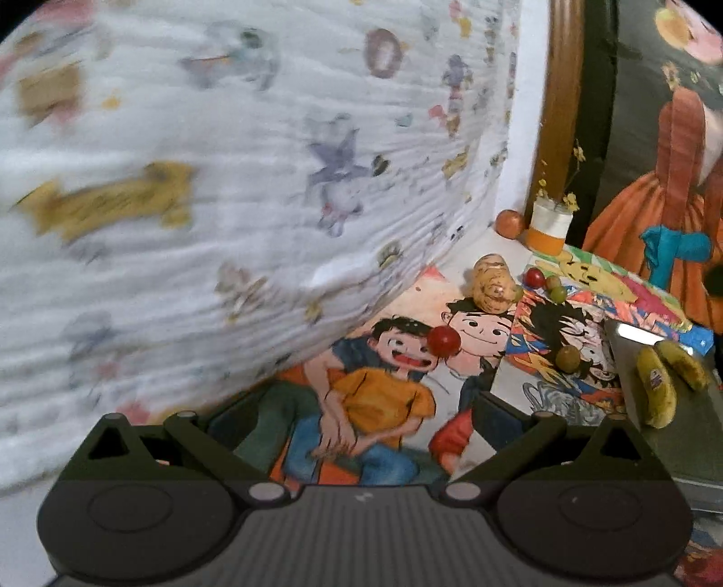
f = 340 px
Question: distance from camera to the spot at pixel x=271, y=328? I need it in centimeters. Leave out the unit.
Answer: 19.6

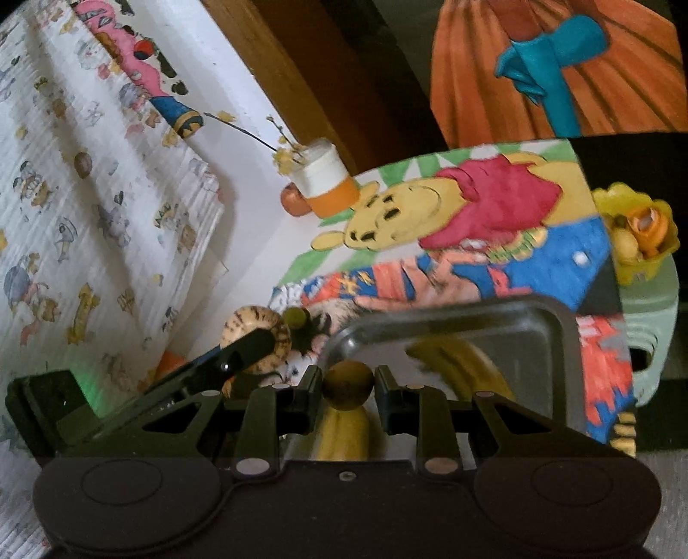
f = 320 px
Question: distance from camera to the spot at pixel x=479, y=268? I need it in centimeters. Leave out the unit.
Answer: 24.8

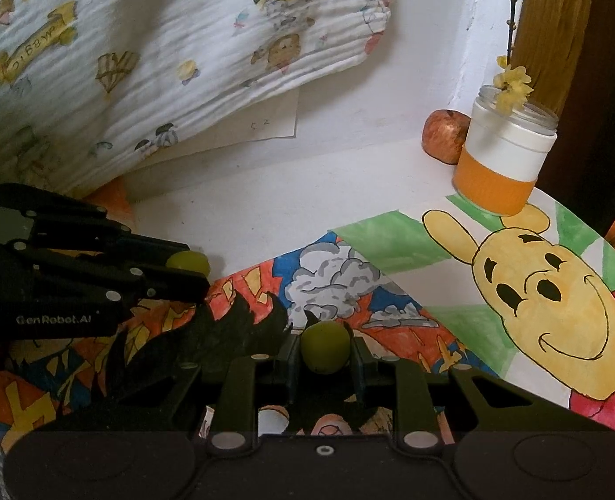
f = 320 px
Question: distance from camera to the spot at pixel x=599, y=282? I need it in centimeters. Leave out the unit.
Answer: 21.1

